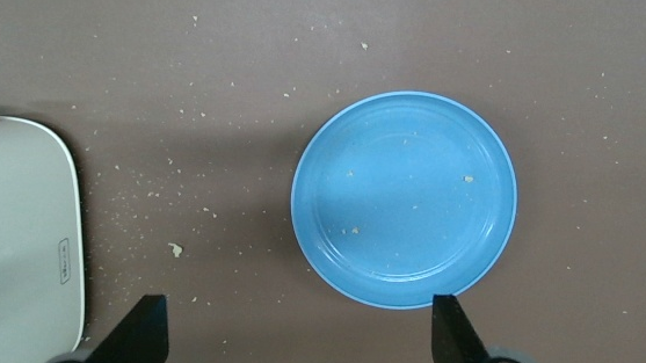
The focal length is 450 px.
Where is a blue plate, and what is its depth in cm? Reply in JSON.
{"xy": [404, 186], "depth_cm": 41.1}
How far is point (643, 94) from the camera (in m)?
0.413
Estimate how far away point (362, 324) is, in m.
0.435
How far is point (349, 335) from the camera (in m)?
0.437
